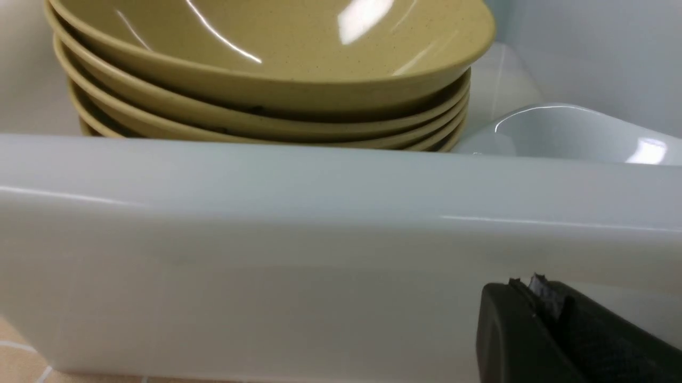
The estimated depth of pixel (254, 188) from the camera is 11 centimeters.
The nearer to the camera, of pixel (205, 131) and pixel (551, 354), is pixel (551, 354).
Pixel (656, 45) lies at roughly 30 centimeters from the camera.
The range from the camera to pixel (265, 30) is 33 centimeters.
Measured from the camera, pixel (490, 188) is 11 centimeters away.
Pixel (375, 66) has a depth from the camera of 30 centimeters.
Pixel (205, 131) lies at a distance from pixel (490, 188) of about 11 centimeters.
